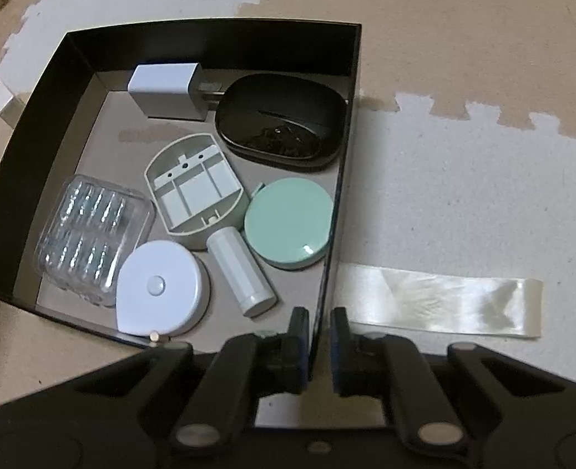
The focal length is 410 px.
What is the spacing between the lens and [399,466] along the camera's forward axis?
0.050 m

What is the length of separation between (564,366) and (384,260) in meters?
0.126

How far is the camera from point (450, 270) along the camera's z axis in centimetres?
21.7

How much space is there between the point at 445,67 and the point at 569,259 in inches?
6.17

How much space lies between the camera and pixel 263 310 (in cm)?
21.4

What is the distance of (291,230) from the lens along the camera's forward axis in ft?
0.713

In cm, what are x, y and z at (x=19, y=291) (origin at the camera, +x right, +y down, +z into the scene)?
(-17.5, 3.8, 22.5)

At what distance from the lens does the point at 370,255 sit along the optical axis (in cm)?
22.6

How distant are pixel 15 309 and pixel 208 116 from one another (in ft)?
0.640

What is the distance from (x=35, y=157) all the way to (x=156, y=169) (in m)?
0.084

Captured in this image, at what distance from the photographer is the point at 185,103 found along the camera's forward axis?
9.71 inches

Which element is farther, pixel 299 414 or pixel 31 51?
pixel 31 51

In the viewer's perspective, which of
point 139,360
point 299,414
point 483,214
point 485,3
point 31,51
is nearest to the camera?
point 139,360

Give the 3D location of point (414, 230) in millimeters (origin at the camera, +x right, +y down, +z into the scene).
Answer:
(72, -2, 227)

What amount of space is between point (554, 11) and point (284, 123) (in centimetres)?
27.2

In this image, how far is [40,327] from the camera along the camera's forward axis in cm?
23.8

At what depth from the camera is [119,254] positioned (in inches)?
9.13

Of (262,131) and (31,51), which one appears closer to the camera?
(262,131)

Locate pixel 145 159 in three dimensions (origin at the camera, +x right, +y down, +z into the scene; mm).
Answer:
(-97, -49, 263)

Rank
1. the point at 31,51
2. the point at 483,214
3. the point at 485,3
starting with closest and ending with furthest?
1. the point at 483,214
2. the point at 485,3
3. the point at 31,51

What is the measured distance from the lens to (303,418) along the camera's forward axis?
0.203 m

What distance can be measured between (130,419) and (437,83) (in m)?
0.272
